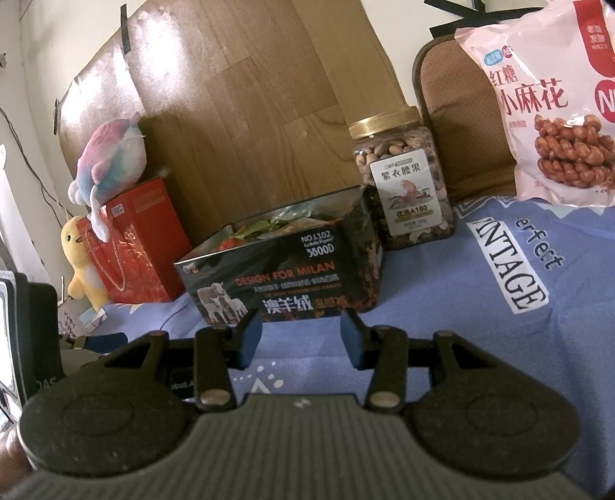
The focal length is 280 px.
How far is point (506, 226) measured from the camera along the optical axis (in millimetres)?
228

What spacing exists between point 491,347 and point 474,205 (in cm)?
24.1

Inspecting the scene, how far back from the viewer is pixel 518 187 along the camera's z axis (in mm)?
298

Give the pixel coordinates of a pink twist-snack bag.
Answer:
(554, 104)

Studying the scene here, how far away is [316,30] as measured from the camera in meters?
0.314

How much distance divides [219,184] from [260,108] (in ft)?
0.502

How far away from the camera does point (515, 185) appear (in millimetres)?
307

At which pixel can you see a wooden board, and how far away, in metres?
(250,115), 0.401 metres

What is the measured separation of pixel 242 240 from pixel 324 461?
0.265 m

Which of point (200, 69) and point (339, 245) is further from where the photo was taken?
point (200, 69)

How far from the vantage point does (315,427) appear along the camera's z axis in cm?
4.8

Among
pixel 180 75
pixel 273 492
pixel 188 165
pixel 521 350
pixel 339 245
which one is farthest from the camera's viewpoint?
pixel 188 165

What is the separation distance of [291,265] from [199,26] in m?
0.410

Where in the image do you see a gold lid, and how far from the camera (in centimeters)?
(385, 124), 28.3 centimeters

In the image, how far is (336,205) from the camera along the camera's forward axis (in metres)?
0.335

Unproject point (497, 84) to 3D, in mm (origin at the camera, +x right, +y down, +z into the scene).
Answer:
(233, -189, 235)

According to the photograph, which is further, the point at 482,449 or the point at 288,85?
the point at 288,85

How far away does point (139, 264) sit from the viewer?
1.418 ft

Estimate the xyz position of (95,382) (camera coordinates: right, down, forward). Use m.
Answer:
(-0.049, 0.033, 0.051)

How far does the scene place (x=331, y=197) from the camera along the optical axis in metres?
0.337
